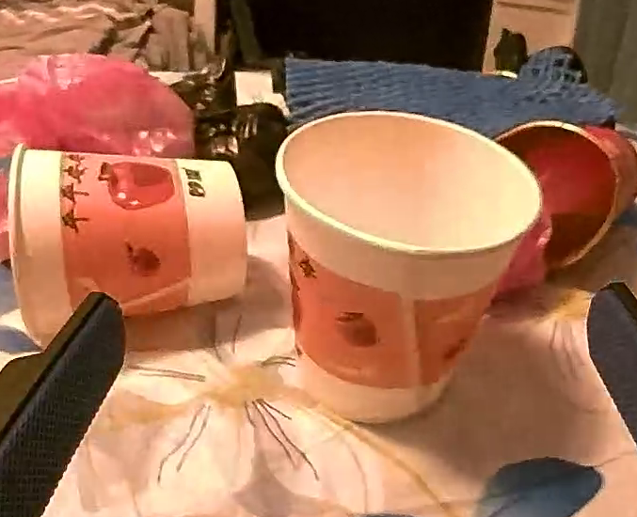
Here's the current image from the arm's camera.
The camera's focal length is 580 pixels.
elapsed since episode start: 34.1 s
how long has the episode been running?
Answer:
It's been running for 34.1 s.
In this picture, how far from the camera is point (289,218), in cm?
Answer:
14.3
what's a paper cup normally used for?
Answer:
It's used for holding drinks.
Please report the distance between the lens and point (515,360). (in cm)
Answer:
20.5
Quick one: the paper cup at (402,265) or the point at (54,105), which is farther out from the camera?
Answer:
point at (54,105)
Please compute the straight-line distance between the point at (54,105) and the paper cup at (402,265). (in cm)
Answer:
17.9
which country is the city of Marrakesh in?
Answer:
Morocco
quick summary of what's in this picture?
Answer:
A gripper's view of an upright paper cup with others on their sides on a floral-patterned cloth, with crumpled pink and black plastic and a blue textured item behind.
